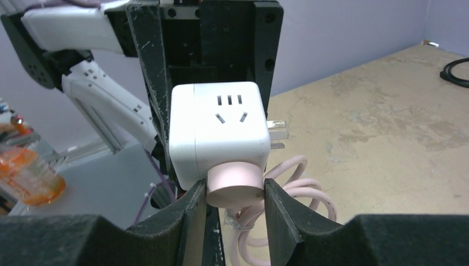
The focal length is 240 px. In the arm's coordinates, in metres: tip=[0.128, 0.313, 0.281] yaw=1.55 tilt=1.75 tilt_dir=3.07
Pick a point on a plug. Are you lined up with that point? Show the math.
Plug: pixel (219, 130)
Where the gripper would land, going straight down: (235, 178)
Error right in the picture ≈ 0.000 m
Error up in the picture ≈ 0.006 m
Picture right, in the arm's axes = (cos(yaw), sin(yaw)) = (cos(1.55), sin(1.55)) = (0.021, 1.000)
Picture up, in the arm's axes = (-sin(yaw), cos(yaw)) = (-1.000, 0.021)
Move = error right × picture right + error up × picture up = 0.000 × (0.021, 1.000) + 0.006 × (-1.000, 0.021) = (-0.006, 0.000) m
Target = tip + move = (0.128, 0.313) + (-0.006, 0.000) = (0.122, 0.313) m
Length of the move = √((-0.006)² + 0.000²) = 0.006 m
Lined up (within 0.02 m)? 0.006 < 0.02, so yes
